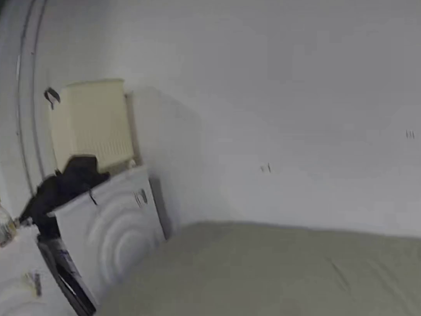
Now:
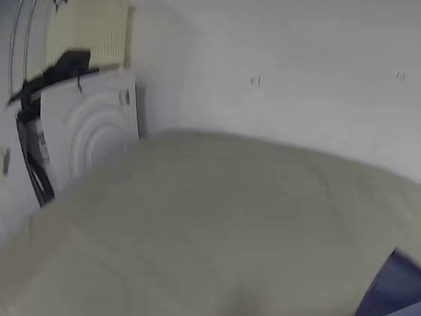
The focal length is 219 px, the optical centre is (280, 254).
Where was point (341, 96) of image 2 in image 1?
[352, 171]
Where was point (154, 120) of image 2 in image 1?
[176, 214]
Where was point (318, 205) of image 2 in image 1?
out of view
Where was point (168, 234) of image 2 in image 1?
out of view
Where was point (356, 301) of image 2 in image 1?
out of view
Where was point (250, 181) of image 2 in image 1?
[273, 301]
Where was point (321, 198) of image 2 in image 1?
[342, 313]
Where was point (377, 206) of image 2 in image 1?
[398, 305]
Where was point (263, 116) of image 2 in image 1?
[279, 203]
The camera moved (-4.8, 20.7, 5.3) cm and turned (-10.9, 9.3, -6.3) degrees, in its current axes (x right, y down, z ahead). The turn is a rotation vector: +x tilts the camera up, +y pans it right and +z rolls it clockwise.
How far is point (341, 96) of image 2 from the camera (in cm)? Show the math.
Same point in image 1: (352, 171)
Lens distortion: too large to triangulate
Estimated depth ~ 79.3 cm
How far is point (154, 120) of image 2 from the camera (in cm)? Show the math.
Same point in image 1: (176, 214)
Lens distortion: too large to triangulate
Estimated depth ~ 92.3 cm
